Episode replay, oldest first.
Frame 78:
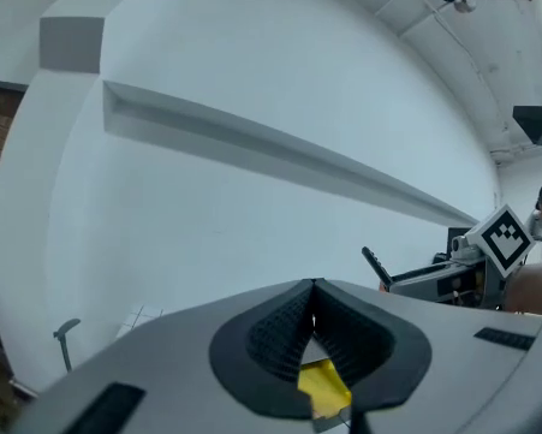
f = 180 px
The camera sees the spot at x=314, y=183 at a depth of 86.6 cm.
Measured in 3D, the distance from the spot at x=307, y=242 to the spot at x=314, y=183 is 29.3 cm.
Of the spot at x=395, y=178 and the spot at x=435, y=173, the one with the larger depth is the spot at x=435, y=173.
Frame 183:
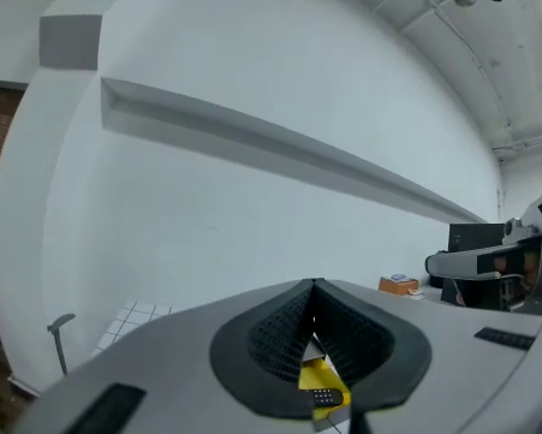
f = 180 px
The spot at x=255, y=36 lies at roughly 59.1 cm from the camera.
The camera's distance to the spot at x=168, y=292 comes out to 71.4 cm.
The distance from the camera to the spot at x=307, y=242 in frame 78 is 87.0 cm.
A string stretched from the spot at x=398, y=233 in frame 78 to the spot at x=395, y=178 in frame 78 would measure 43.7 cm.
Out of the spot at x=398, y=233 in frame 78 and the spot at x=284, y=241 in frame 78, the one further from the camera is the spot at x=398, y=233 in frame 78.
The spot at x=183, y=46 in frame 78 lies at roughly 52.5 cm from the camera.
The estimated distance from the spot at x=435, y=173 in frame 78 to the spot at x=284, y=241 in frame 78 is 127.5 cm.
